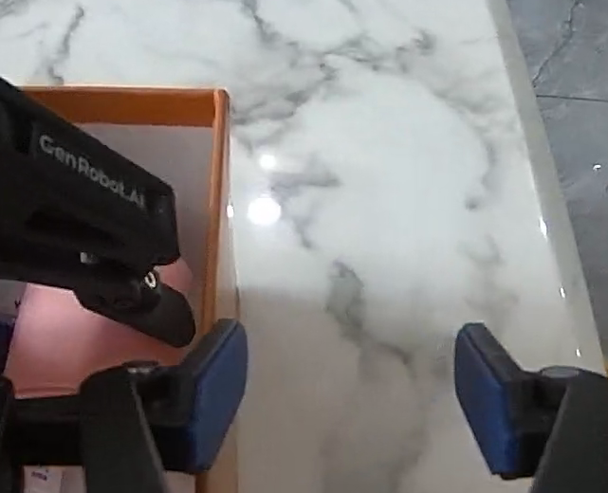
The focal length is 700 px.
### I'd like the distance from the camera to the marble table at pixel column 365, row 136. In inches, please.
approximately 14.1 in

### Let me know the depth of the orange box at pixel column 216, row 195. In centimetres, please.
approximately 18.4 cm

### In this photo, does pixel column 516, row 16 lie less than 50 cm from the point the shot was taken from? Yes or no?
no

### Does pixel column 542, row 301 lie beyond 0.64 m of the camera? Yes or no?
no

